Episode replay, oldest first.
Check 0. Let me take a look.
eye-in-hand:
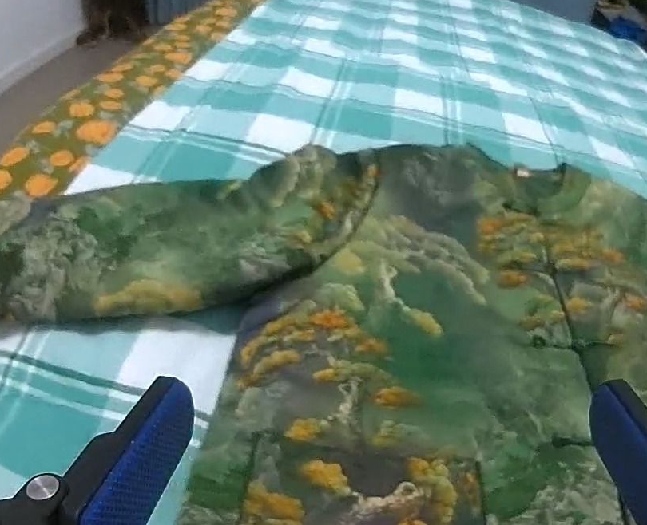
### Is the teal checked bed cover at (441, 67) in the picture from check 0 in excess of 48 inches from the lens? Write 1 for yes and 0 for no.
0

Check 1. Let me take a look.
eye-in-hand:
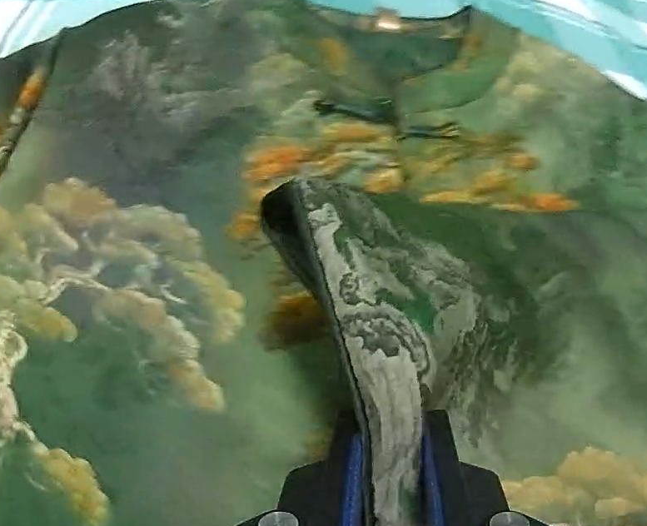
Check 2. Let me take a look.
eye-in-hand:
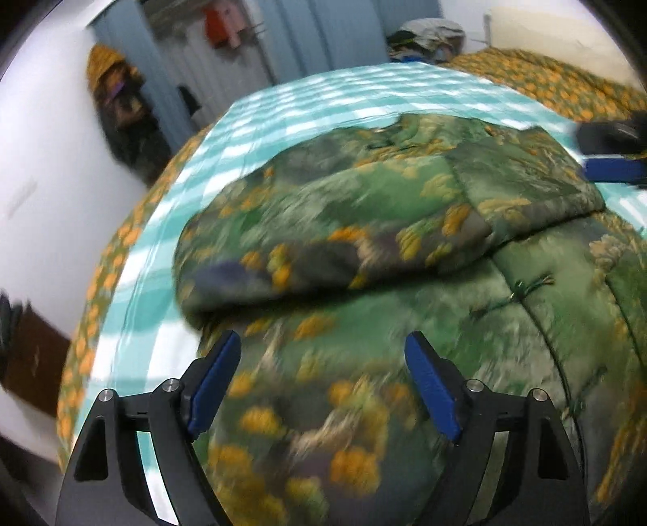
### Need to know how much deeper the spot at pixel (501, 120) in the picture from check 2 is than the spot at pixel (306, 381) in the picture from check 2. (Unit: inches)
10.6

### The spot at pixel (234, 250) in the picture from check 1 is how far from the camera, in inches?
8.1

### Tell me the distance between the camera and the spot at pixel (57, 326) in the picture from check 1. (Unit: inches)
6.8

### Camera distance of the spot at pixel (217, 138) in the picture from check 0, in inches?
22.7

